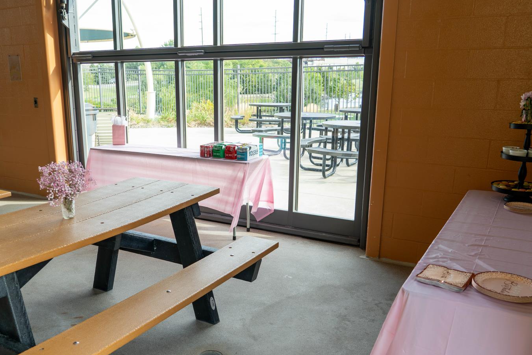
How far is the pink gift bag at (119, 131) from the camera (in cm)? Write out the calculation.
Opposite edges: (119, 115), (119, 145)
Actual size ≈ 28.0 cm
Size in the image = 145 − 115 = 30 px
Focal length ≈ 500 px
Depth = focal length × actual size ÷ size in the image = 500 × 28.0 ÷ 30 = 466.7 cm
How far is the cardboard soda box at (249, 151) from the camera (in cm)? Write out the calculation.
Opposite edges: (236, 152), (259, 152)
Actual size ≈ 18.0 cm
Size in the image = 259 − 236 = 23 px
Depth = focal length × actual size ÷ size in the image = 500 × 18.0 ÷ 23 = 391.3 cm
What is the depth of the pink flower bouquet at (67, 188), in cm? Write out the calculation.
Opposite edges: (65, 161), (65, 218)
Actual size ≈ 25.7 cm
Size in the image = 218 − 161 = 57 px
Depth = focal length × actual size ÷ size in the image = 500 × 25.7 ÷ 57 = 225.4 cm
